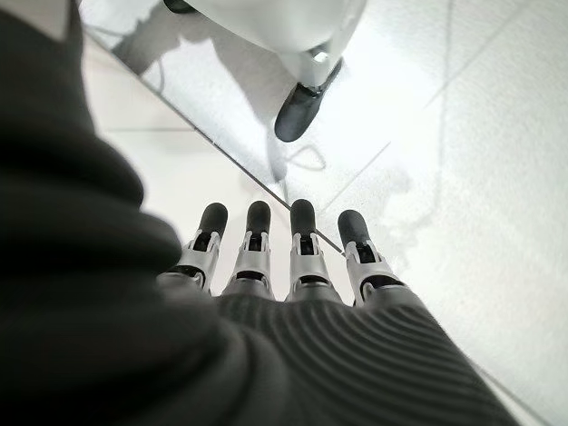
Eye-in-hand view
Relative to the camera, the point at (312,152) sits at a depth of 57.2 centimeters.
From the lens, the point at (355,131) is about 54.2 centimeters away.
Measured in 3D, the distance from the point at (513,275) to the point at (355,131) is 42.7 centimeters.
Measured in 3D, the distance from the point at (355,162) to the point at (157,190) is 40.0 centimeters.
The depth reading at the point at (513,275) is 57.7 centimeters.
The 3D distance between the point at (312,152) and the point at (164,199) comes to 36.1 centimeters.
